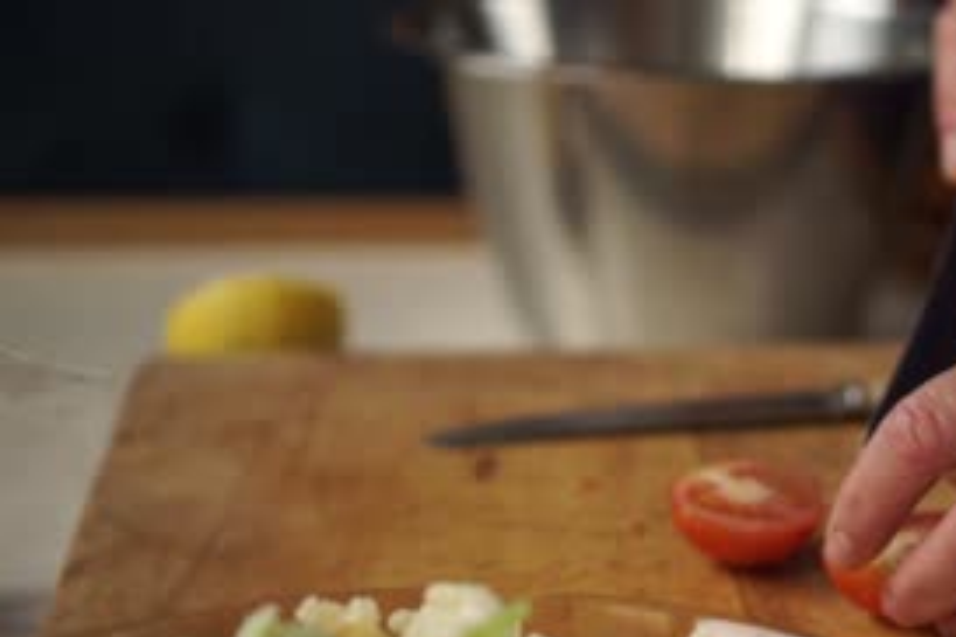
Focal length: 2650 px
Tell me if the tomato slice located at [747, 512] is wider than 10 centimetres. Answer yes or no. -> No.
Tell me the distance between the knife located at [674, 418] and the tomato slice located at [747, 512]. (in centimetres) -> 12.7
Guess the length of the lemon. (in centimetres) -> 7.5
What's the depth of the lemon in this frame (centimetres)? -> 113.3
